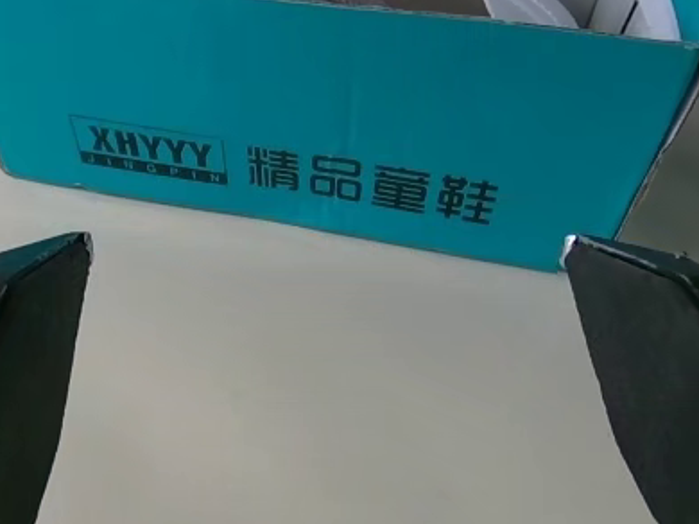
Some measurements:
### Looking at this photo, what's the depth of the point at (379, 130)? [centimeters]
17.8cm

### Find the depth of the point at (163, 45). [centimeters]
17.0cm

### Distance of the point at (158, 70) from camera < 8.6cm? (yes/no)
no

